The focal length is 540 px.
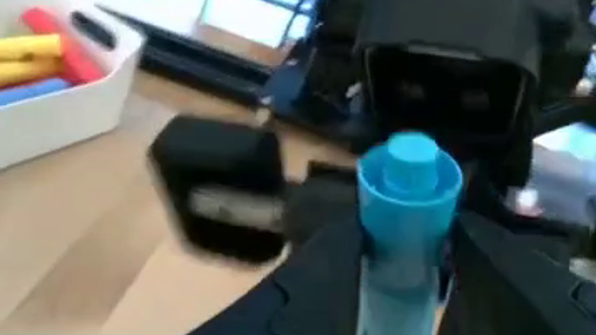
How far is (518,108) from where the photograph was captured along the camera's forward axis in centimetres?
14.8

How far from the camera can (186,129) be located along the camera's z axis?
188mm

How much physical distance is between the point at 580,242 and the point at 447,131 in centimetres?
5.3

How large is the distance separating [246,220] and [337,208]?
4.3cm

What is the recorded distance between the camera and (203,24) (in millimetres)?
689

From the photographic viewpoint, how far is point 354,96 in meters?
0.56

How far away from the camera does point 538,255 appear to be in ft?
0.26

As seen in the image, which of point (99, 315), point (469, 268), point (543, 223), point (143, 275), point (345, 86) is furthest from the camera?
point (345, 86)

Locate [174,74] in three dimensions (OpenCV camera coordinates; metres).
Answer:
(-0.124, -0.096, 0.570)

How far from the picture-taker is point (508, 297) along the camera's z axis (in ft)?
0.24

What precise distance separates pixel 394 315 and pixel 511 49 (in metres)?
0.07

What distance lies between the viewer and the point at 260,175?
18.0 cm

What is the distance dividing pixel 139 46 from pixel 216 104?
0.409 feet

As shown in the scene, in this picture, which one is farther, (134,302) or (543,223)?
(134,302)

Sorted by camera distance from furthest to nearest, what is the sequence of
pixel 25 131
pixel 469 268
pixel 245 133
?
pixel 25 131, pixel 245 133, pixel 469 268

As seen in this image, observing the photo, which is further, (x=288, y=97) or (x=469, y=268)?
(x=288, y=97)

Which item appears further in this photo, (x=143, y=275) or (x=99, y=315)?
(x=143, y=275)

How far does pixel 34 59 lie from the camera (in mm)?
469

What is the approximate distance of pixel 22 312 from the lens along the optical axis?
323 millimetres

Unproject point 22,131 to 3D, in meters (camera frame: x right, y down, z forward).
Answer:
(-0.189, -0.026, 0.398)

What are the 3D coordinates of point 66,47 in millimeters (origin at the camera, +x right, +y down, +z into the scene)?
(-197, -103, 485)

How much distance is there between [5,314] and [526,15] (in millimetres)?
310
